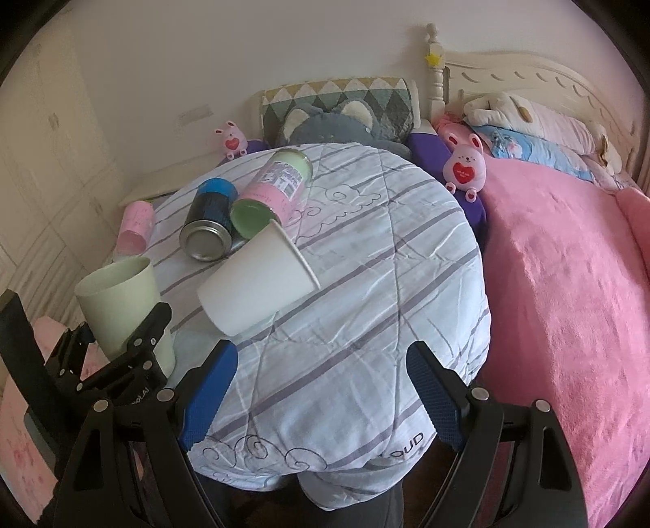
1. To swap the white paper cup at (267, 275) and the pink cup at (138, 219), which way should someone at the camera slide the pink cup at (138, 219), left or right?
right
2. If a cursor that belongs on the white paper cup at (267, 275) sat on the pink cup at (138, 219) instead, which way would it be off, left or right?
left
